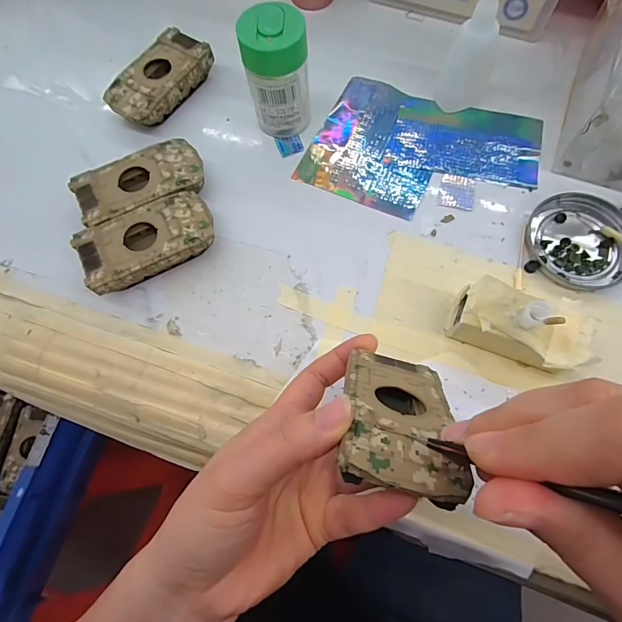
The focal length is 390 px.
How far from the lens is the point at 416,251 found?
0.994 ft

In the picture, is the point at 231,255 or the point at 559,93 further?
the point at 559,93

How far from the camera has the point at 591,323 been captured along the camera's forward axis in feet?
0.800

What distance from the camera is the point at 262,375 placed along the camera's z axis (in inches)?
10.87

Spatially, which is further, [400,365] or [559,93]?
[559,93]

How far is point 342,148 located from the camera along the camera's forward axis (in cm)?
34.0

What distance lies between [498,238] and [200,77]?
0.297 metres

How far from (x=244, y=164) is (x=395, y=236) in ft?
0.473

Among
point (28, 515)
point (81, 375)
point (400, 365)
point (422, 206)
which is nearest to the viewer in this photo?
point (400, 365)

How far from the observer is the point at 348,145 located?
0.341 meters

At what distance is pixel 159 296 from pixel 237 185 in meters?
0.112

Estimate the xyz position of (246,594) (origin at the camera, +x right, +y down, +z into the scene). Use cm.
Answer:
(-2.8, 12.5, 17.1)

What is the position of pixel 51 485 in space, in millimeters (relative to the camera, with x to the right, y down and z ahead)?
(-295, 199, 452)

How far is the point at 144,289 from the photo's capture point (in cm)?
30.6

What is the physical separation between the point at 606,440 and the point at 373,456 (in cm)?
7.5

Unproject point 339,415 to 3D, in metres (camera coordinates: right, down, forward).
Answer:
(0.011, 0.040, 0.149)

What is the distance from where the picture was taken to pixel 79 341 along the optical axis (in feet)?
0.942

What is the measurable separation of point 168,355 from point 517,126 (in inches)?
13.55

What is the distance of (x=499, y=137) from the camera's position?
33.7 cm

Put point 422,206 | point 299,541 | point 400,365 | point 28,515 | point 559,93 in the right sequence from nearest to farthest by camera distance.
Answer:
point 299,541, point 400,365, point 422,206, point 559,93, point 28,515

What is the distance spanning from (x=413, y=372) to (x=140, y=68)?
35.3 centimetres

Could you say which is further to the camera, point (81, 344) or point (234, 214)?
point (234, 214)

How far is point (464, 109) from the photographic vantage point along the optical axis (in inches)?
13.81
